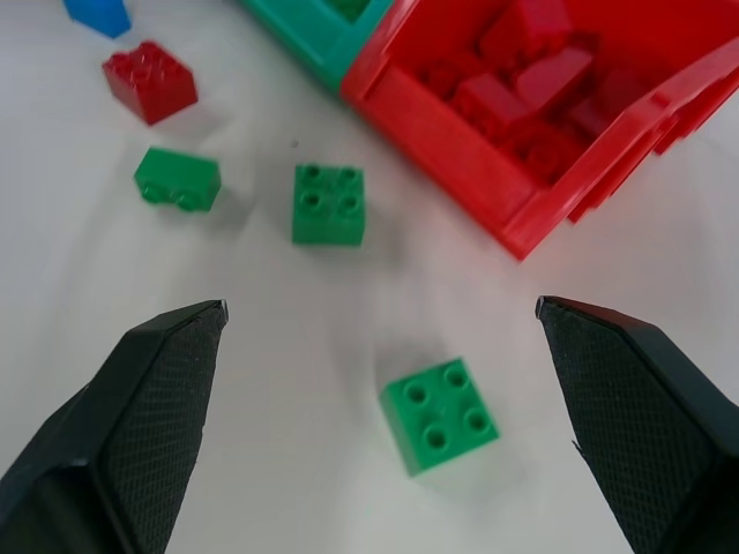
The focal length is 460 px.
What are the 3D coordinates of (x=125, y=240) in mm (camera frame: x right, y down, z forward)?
(-110, -17, 209)

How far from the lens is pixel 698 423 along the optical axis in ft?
0.192

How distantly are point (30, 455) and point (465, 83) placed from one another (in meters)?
0.217

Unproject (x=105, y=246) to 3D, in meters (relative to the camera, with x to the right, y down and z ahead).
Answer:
(-0.117, -0.014, 0.206)

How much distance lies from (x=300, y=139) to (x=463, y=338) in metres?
0.138

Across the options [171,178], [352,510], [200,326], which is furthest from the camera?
[171,178]

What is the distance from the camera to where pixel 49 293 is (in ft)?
0.631

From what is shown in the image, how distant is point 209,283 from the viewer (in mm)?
201

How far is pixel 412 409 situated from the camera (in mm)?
165

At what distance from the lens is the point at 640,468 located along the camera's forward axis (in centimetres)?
6.8

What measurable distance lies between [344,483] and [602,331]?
11.7cm

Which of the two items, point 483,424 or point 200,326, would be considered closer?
point 200,326

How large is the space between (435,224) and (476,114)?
55mm

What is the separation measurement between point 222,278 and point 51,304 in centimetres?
7.0

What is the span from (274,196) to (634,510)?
196 millimetres

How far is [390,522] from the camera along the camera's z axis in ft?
0.519

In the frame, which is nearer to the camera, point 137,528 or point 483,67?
point 137,528

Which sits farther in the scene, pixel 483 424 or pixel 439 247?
pixel 439 247

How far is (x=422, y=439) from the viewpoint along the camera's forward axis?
159 mm

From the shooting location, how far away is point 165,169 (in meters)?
0.206

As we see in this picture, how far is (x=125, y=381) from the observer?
6.5cm

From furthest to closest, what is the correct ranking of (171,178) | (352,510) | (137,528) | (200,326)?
1. (171,178)
2. (352,510)
3. (200,326)
4. (137,528)

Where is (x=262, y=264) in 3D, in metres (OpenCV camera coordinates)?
(-0.046, -0.005, 0.208)
